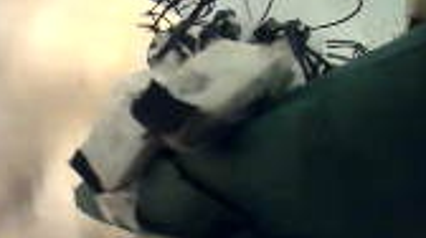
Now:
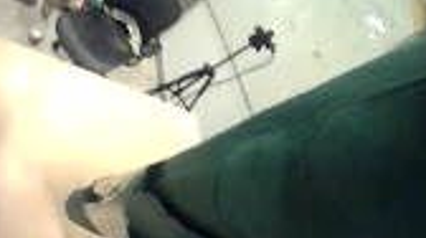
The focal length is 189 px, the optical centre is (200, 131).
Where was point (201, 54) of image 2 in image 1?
out of view
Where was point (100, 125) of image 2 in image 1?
[77, 19]
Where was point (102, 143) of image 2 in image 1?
[79, 40]
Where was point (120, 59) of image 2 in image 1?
out of view
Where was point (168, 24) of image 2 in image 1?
out of view
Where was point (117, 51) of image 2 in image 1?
out of view
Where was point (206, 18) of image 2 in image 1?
out of view
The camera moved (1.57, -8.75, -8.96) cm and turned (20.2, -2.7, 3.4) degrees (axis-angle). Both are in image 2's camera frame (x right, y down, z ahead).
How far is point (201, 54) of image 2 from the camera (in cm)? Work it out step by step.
Same point in image 1: out of view, so can't triangulate
Estimated depth ≈ 171.9 cm
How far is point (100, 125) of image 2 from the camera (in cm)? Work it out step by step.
Same point in image 1: (77, 19)
Lens distortion: too large to triangulate
Estimated depth ≈ 53.1 cm
